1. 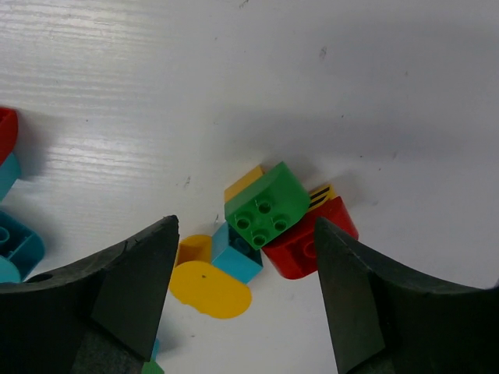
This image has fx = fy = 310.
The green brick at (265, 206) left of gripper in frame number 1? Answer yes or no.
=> no
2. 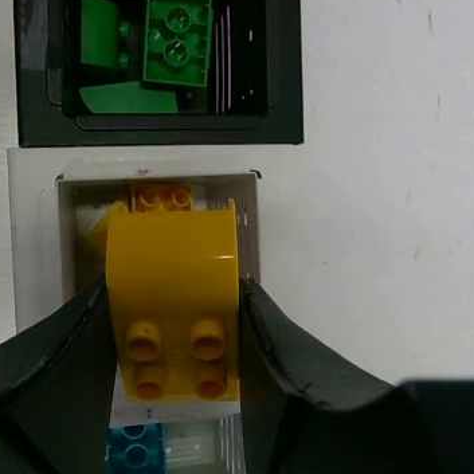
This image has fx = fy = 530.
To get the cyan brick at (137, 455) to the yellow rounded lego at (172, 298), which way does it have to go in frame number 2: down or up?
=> up
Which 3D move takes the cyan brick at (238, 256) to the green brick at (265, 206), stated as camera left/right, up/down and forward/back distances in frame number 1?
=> 17 mm right, 35 mm up, 20 mm back
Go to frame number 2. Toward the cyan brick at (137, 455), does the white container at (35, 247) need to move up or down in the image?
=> down
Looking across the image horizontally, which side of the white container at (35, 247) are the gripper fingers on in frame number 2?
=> right
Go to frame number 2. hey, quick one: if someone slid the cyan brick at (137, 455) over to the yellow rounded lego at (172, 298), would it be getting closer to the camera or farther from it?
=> closer
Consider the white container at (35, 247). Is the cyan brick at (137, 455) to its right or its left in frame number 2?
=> right
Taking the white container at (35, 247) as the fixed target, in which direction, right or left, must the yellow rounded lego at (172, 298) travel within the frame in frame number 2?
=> left
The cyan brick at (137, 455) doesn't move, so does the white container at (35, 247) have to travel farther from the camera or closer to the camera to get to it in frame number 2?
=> farther
